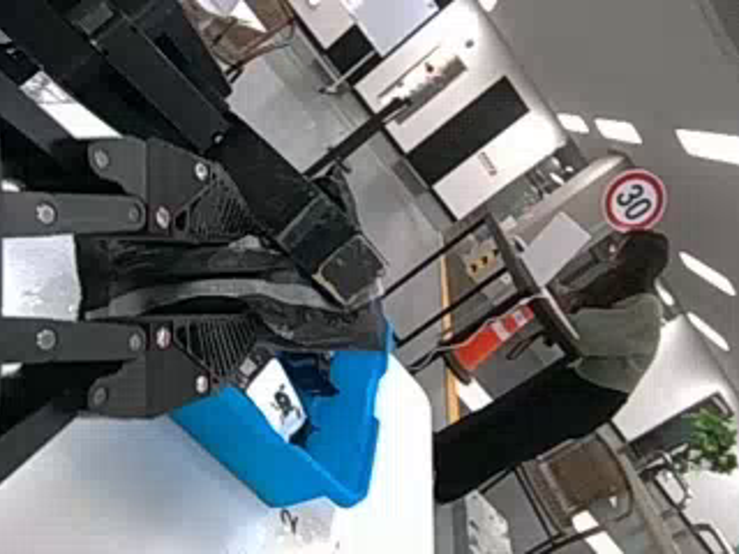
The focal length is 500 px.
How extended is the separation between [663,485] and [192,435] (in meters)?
6.946

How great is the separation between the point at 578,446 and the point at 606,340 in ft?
2.936

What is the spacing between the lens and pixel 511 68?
20.516 ft

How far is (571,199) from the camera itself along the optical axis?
4.812m

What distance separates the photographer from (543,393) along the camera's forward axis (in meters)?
1.801

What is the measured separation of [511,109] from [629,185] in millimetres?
3406

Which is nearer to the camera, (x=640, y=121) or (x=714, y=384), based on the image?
(x=640, y=121)

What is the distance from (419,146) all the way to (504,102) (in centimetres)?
121.4

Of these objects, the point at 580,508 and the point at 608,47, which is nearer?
the point at 580,508

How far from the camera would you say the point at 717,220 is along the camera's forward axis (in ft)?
13.662

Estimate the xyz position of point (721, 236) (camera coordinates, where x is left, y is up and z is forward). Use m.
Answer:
(-3.214, 0.370, 4.248)

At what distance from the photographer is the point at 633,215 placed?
10.463ft

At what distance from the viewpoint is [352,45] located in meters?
5.589

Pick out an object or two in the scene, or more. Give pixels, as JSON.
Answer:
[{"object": "soft black package", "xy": [188, 278]}]

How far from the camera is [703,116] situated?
11.100 feet

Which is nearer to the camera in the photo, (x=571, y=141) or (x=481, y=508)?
(x=481, y=508)

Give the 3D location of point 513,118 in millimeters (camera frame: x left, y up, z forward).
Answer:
(-1845, 2018, 6218)

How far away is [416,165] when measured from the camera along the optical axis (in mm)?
6455
